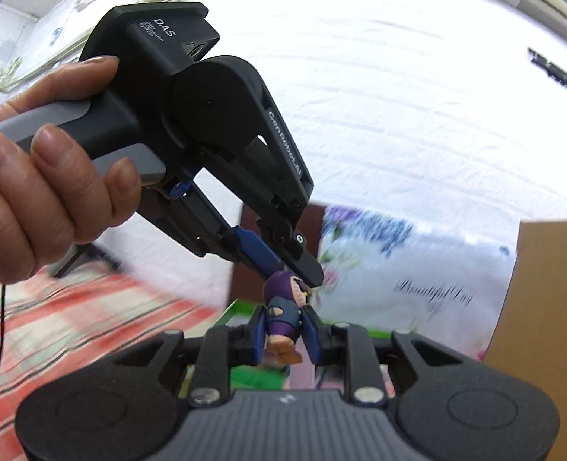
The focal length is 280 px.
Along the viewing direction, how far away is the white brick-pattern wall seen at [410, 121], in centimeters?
Close to 48.7 cm.
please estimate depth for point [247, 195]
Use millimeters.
Maybe 139 mm.
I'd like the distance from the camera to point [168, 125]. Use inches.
Point [168, 125] sits about 4.5 in away.
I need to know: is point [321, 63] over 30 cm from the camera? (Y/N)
Y
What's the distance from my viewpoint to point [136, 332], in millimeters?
It's 371 mm away.
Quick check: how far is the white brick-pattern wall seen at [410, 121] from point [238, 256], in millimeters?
Close to 482 mm.
